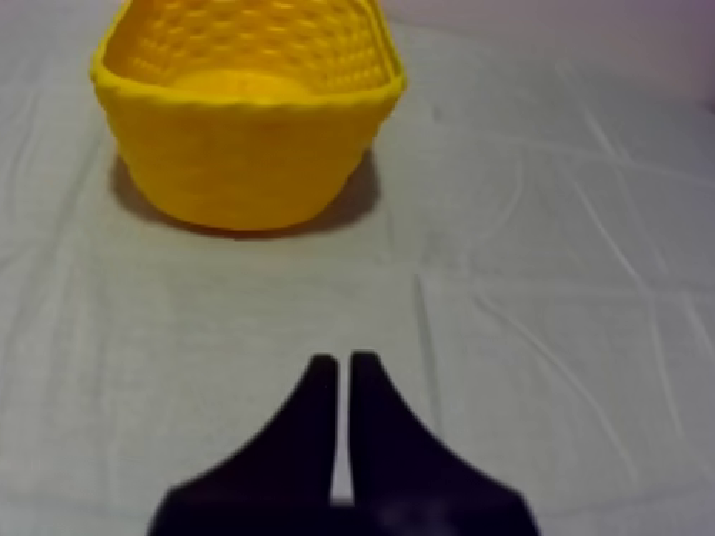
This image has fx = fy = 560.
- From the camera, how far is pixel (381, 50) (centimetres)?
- Estimated at 33.2 centimetres.
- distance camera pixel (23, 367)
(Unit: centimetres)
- I'd say 24.3 centimetres.
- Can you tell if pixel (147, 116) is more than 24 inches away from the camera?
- nope
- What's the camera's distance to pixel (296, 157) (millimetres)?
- Depth: 283 millimetres.
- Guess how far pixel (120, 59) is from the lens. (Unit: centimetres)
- 30.3 centimetres from the camera.
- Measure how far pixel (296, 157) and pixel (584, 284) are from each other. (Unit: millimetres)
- 212 millimetres or so.
